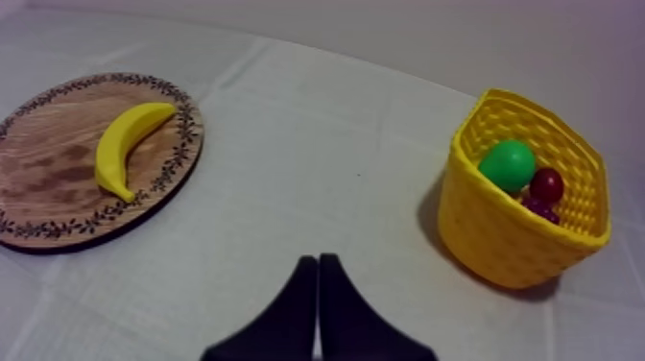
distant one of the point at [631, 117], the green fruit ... point at [631, 117]
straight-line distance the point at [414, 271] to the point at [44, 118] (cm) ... 48
